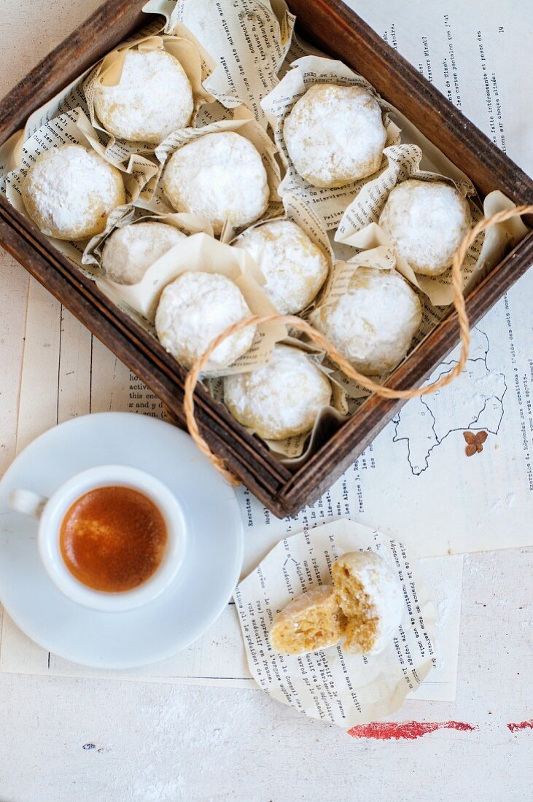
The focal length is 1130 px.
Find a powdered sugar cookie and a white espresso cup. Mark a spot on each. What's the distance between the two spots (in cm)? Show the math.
Powdered sugar cookie: at (371, 320), depth ≈ 48.9 cm
White espresso cup: at (62, 507), depth ≈ 48.4 cm
Gap in the image plane ≈ 15.5 cm
Depth gap = 48.9 - 48.4 = 0.5 cm
Straight-line distance = √(gap in the image plane² + depth gap²) = √(15.5² + 0.5²) = 15.5 cm
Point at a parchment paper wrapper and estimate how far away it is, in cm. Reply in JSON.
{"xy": [333, 666], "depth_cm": 53.5}
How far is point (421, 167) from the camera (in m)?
0.518
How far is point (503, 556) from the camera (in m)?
0.543
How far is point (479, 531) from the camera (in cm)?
54.2
